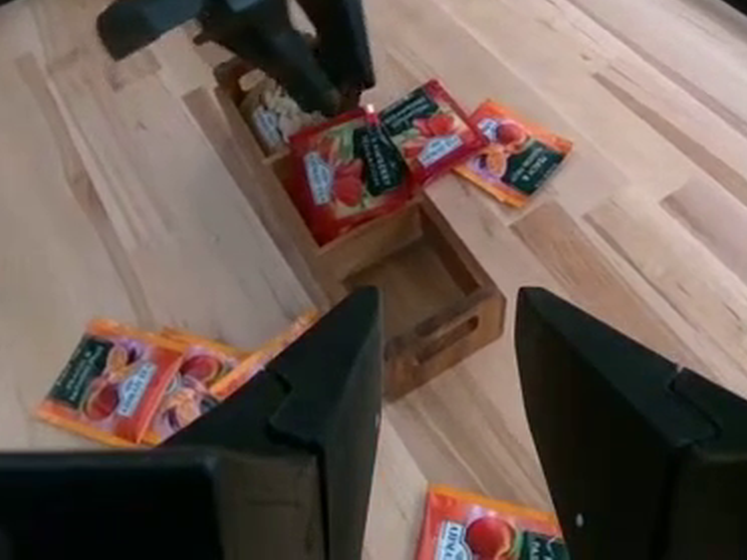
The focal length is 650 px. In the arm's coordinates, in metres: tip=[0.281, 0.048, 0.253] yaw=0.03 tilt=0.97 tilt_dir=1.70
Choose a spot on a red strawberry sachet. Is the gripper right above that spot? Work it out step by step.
Red strawberry sachet: at (428, 127)
Going straight down, the gripper lands at: (493, 534)
Gap right in the image: about -0.025 m
Gap up in the image: about 0.264 m
Image right, in the arm's axes = (cos(yaw), sin(yaw)) = (cos(0.03), sin(0.03)) = (1.000, 0.030)
Image up, in the arm's axes = (-sin(yaw), cos(yaw)) = (-0.030, 1.000)
Move = gap right * image right + gap up * image up = -0.025 * (1.000, 0.030) + 0.264 * (-0.030, 1.000) = (-0.033, 0.263) m
Goal = tip + move = (0.281, 0.048) + (-0.033, 0.263) = (0.248, 0.311) m
Distance to move = sqrt((-0.033)^2 + 0.263^2) = 0.265 m
Lined up (within 0.02 m)? 0.265 >= 0.02, so no
